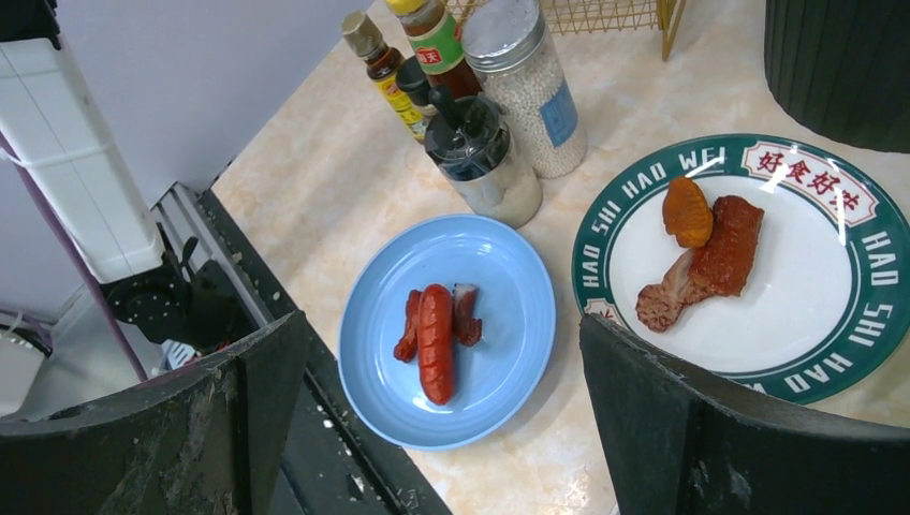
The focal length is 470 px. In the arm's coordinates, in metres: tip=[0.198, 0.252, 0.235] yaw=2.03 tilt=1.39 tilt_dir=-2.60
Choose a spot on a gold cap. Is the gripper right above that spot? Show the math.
Gold cap: pixel (362, 34)
Where the gripper would land: (580, 428)
Gap right in the picture ≈ -0.111 m
Gap up in the picture ≈ 0.299 m
Picture right, in the arm's axes = (cos(yaw), sin(yaw)) = (cos(2.03), sin(2.03)) = (-0.443, 0.896)
Picture up, in the arm's axes = (-sin(yaw), cos(yaw)) = (-0.896, -0.443)
Move = gap right * picture right + gap up * picture up = -0.111 * (-0.443, 0.896) + 0.299 * (-0.896, -0.443) = (-0.219, -0.232) m
New position = tip + move = (0.198, 0.252) + (-0.219, -0.232) = (-0.021, 0.020) m
Length of the move = sqrt((-0.219)^2 + (-0.232)^2) = 0.319 m
Lined up (within 0.02 m)? 0.319 >= 0.02, so no
